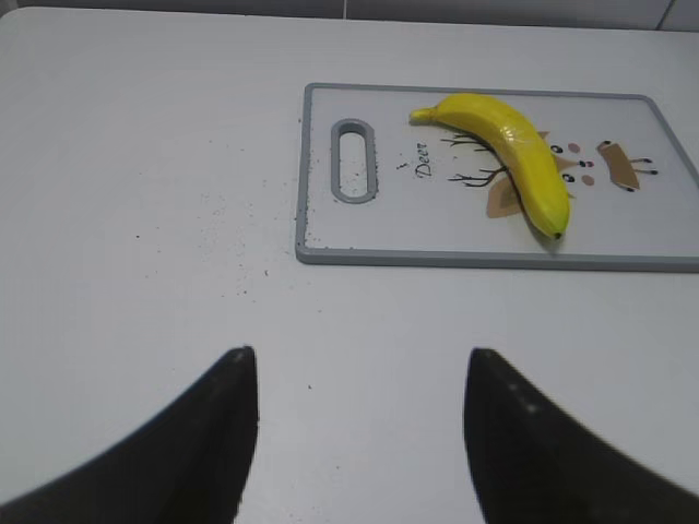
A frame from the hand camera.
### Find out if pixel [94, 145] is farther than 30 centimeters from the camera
yep

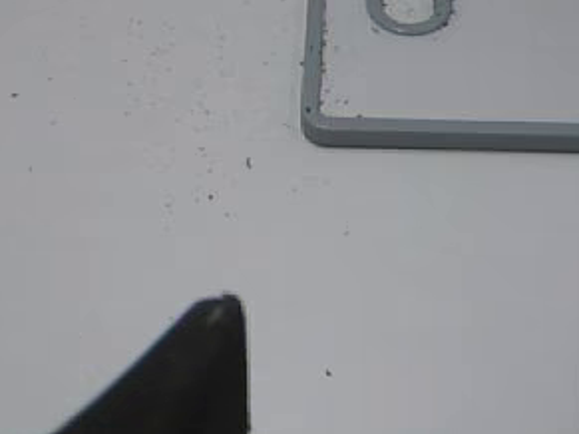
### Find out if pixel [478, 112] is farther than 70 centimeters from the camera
nope

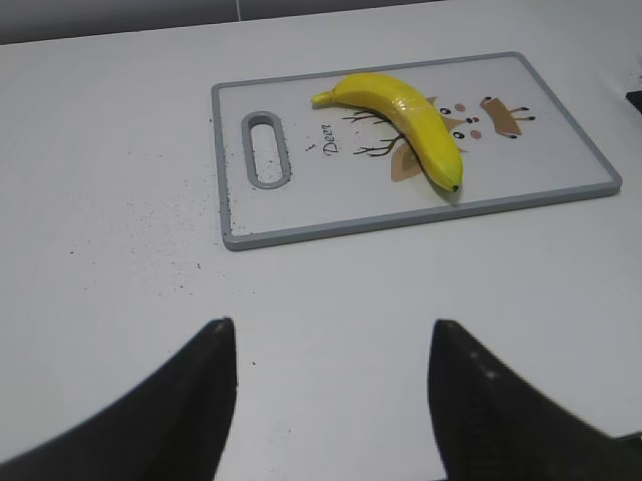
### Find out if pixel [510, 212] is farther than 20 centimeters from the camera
yep

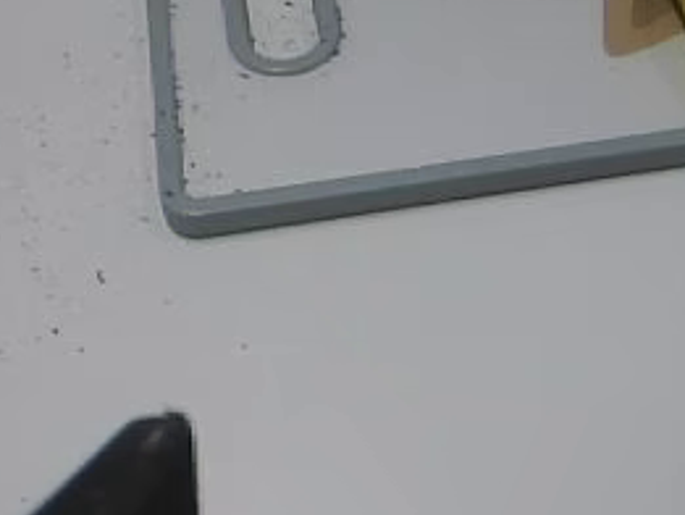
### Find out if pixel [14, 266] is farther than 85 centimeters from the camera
nope

